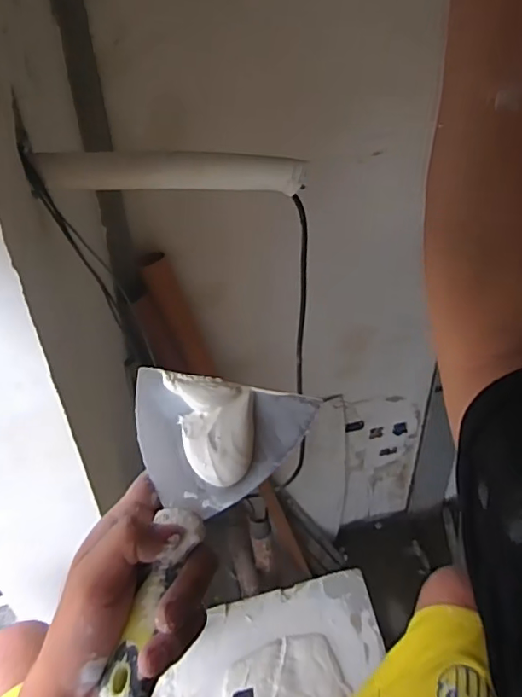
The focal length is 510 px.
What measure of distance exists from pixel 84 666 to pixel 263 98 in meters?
1.50

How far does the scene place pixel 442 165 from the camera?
27.4cm

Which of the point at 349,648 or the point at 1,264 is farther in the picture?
the point at 349,648

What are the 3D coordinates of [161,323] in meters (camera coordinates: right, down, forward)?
(-0.337, -0.089, 1.703)

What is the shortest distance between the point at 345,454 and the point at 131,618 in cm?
248.3

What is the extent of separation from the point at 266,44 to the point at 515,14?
1382mm

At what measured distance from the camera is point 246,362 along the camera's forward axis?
6.529 feet

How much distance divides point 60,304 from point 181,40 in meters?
1.00

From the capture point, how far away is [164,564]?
1.065 ft

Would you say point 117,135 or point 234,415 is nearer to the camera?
point 234,415

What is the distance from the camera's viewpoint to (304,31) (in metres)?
1.36

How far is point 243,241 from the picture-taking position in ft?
6.10

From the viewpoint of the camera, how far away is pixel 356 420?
2537mm

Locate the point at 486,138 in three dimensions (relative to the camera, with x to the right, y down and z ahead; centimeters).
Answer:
(11.1, -10.5, 25.2)

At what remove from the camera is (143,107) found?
4.662 feet

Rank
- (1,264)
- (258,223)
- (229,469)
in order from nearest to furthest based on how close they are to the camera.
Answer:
1. (229,469)
2. (1,264)
3. (258,223)

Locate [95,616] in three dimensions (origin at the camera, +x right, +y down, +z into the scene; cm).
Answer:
(-9.3, 14.6, 29.9)

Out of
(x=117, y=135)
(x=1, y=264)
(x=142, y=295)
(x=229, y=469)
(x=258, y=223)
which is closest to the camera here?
(x=229, y=469)

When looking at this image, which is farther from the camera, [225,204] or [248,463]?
[225,204]

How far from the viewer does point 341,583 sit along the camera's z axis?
1.15m

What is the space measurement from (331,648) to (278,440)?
891mm

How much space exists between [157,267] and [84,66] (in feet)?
2.09

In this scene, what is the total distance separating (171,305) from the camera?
1713 millimetres
